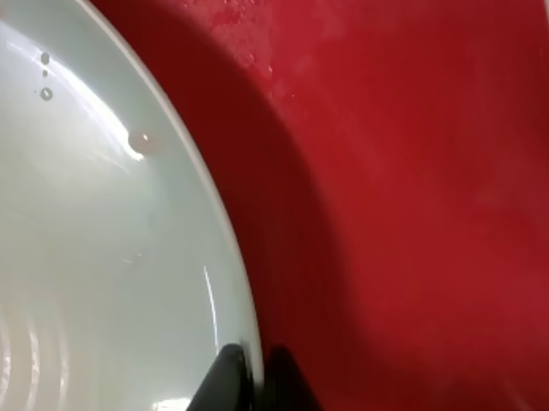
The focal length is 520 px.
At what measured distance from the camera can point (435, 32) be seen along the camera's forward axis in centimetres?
9.0

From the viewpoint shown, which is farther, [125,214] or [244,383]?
[125,214]

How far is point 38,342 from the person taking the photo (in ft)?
0.371

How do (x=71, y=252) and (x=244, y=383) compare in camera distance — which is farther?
(x=71, y=252)

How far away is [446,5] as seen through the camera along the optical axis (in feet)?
0.291

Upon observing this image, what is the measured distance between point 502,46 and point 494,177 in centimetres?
2.3

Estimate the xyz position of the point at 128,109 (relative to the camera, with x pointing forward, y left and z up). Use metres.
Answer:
(0.101, 0.029, 0.019)

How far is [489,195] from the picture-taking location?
9.4cm

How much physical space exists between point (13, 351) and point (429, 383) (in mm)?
90

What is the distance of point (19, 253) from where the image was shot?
0.111 metres

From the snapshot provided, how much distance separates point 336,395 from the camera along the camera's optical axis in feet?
0.345

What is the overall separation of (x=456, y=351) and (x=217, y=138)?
6.1 centimetres

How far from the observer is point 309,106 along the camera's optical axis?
96 millimetres

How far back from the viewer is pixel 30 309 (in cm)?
11.3

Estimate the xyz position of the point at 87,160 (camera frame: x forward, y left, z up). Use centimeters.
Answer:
(10.5, 3.9, 0.9)

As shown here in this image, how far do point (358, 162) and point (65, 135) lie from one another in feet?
0.196

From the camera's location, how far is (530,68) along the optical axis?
88mm

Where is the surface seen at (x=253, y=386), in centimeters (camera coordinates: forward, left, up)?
(9.5, 0.4, -3.3)

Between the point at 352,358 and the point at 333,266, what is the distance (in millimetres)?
19
